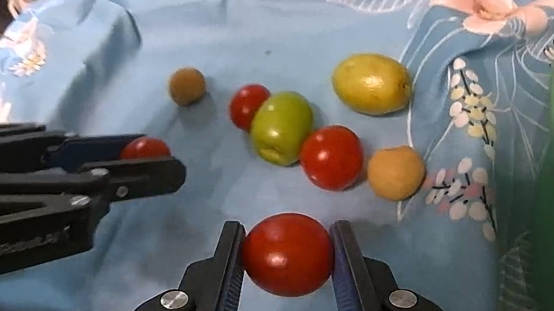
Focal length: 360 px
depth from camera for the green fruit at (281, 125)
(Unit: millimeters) 182 millimeters.
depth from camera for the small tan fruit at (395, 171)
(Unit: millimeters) 158 millimeters.
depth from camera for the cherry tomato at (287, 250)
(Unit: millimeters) 101 millimeters.
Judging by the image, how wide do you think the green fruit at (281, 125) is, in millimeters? 29 millimeters.
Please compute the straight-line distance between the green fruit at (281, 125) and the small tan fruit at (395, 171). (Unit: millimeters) 61 millimeters.
